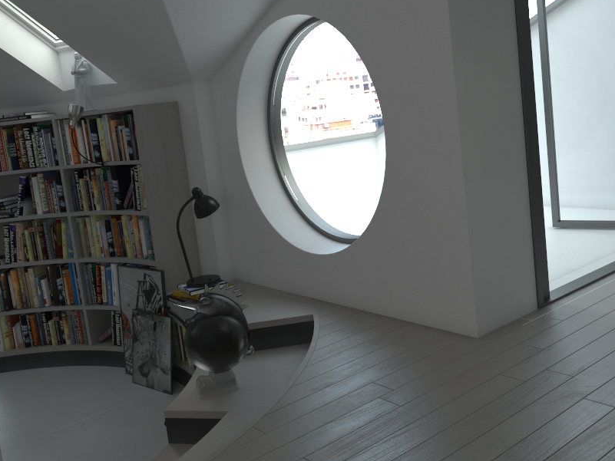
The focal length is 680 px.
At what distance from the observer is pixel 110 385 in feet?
17.3

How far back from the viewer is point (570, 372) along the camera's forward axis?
112 inches

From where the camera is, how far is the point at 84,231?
559cm

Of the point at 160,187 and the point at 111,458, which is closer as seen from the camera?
the point at 111,458

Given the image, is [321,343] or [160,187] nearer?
[321,343]

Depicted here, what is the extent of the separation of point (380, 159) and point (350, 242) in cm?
1928

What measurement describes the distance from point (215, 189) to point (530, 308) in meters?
2.41

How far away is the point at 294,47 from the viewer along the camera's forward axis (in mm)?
20196

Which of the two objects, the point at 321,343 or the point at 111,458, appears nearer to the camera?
the point at 321,343

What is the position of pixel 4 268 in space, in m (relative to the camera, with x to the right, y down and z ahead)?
(-2.47, 0.30, 5.71)

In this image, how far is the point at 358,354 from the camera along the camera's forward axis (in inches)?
132

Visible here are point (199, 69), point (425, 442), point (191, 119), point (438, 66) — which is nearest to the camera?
point (425, 442)

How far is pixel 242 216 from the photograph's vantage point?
489 centimetres

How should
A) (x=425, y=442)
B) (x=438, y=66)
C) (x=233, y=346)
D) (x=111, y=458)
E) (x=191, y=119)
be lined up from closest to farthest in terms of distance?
(x=425, y=442)
(x=438, y=66)
(x=233, y=346)
(x=111, y=458)
(x=191, y=119)

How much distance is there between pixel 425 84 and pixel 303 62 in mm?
29501

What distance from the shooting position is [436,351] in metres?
3.26

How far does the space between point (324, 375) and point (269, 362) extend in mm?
787

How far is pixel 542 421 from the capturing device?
8.15ft

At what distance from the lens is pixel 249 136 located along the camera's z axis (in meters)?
4.79

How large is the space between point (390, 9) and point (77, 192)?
3241mm

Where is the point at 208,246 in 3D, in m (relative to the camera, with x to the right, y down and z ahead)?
(-0.73, 0.12, 5.11)

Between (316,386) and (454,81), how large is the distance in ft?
5.03

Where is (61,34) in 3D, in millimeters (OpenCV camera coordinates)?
(-1705, -1356, 4721)
